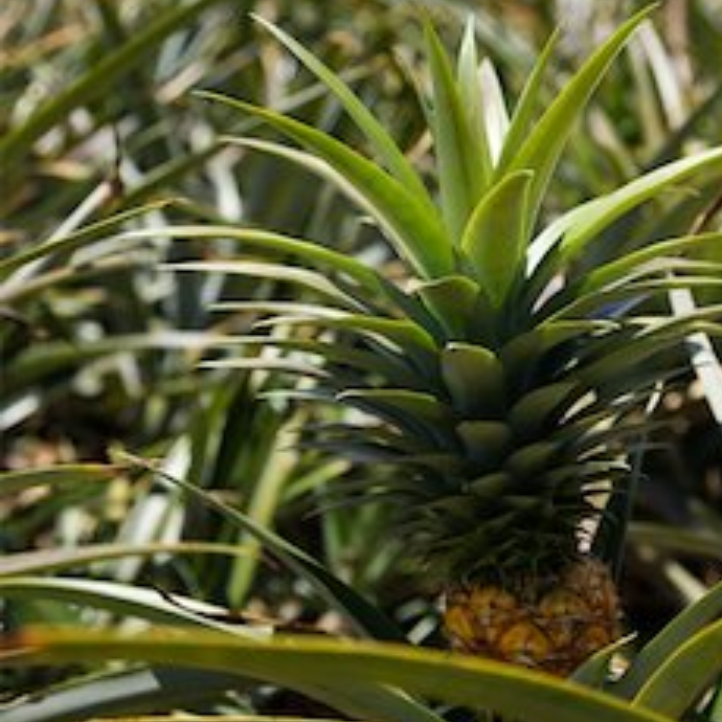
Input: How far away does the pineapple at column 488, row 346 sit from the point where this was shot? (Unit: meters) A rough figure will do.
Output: 1.11 m
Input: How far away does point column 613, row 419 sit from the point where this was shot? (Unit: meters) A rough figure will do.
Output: 1.15 m
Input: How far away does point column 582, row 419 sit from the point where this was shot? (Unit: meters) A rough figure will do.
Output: 1.10 m
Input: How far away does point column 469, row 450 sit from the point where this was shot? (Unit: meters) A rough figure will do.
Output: 1.11 m
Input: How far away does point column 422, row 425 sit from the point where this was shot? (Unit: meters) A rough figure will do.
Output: 1.13 m
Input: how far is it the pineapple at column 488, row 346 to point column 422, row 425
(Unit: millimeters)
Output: 50 mm
